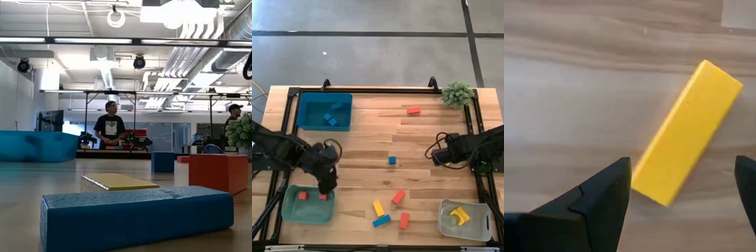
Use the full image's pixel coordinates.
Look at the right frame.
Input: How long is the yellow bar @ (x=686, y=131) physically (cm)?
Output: 9 centimeters
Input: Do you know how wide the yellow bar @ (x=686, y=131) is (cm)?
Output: 3 centimeters
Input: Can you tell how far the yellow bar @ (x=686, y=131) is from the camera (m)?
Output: 0.14 meters
